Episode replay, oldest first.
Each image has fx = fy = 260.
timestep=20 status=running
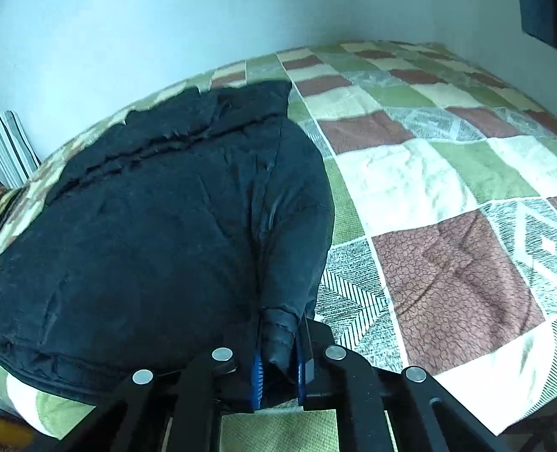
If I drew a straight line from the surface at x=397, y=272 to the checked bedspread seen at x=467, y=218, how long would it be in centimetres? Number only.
7.8

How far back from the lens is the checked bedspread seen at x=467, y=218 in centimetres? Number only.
16.0

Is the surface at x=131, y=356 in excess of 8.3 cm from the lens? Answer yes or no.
yes

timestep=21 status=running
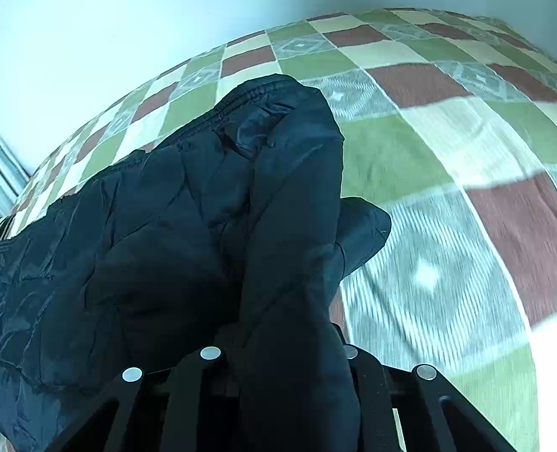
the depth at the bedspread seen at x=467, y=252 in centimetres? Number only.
12.1

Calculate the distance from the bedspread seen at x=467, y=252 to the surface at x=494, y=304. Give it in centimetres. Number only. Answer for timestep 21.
3.5

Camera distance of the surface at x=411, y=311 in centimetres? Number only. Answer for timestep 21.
11.5

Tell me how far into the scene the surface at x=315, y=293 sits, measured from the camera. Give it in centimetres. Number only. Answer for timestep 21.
9.0

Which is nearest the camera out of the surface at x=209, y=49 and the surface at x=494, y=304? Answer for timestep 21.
surface at x=494, y=304

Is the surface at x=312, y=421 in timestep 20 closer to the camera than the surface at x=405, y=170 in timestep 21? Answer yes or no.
yes

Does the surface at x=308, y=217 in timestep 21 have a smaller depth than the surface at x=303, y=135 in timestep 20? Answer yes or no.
yes

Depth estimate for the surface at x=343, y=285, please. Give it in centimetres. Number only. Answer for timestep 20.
15.5

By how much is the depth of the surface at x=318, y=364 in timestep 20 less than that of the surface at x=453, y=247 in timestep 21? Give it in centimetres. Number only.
5.2

